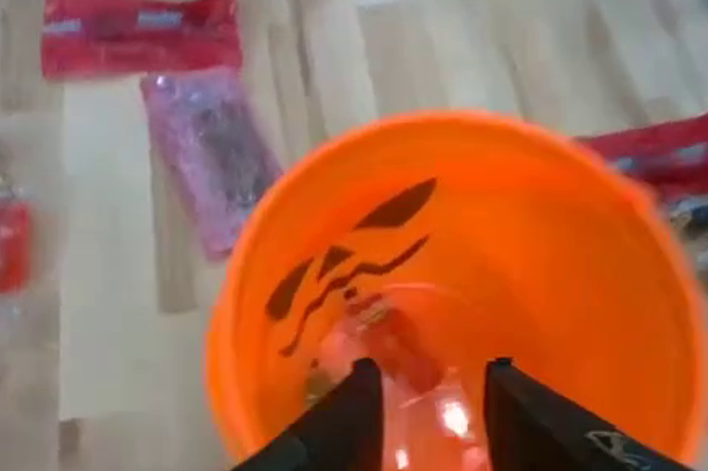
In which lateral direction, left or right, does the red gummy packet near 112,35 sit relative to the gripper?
left
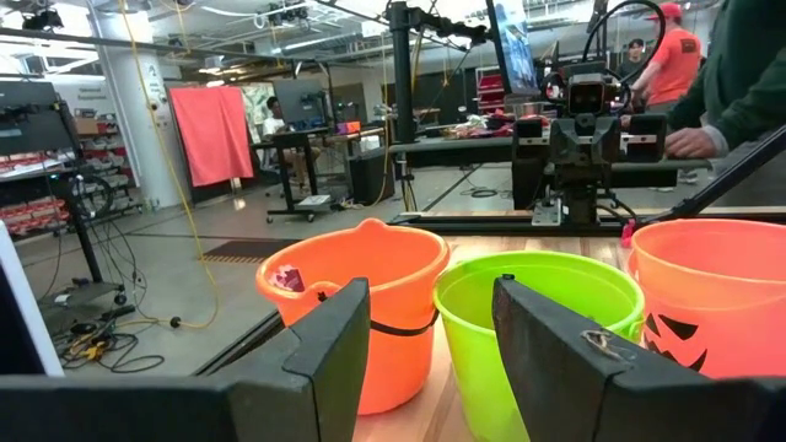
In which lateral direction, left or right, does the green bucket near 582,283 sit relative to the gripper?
right
